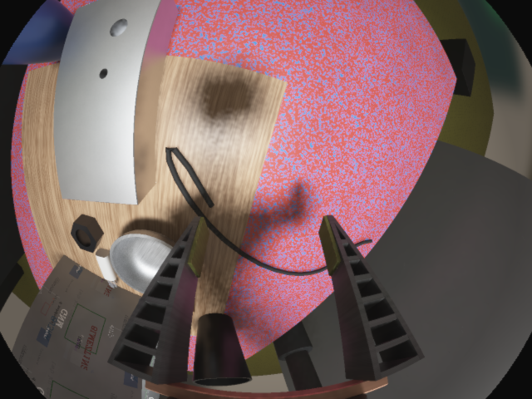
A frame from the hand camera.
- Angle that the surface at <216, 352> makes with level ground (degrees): 83
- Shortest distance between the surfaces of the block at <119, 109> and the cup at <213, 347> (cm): 18.3
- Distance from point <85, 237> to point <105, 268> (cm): 3.9
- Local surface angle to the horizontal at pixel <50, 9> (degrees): 88
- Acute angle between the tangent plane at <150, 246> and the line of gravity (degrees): 90
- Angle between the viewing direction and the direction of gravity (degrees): 28
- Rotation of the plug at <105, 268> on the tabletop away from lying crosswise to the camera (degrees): 76
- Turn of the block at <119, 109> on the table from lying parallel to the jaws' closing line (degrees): 80
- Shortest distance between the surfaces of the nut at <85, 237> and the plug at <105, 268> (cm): 0.6
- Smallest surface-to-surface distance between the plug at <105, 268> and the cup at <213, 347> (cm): 11.9
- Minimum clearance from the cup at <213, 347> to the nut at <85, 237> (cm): 16.1
